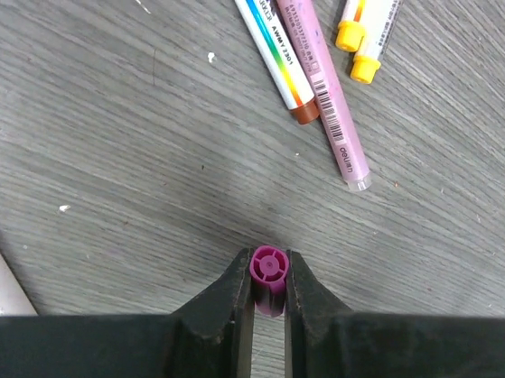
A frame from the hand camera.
Lateral offset, tool tip to the purple pen cap?
Answer:
Right 2 mm.
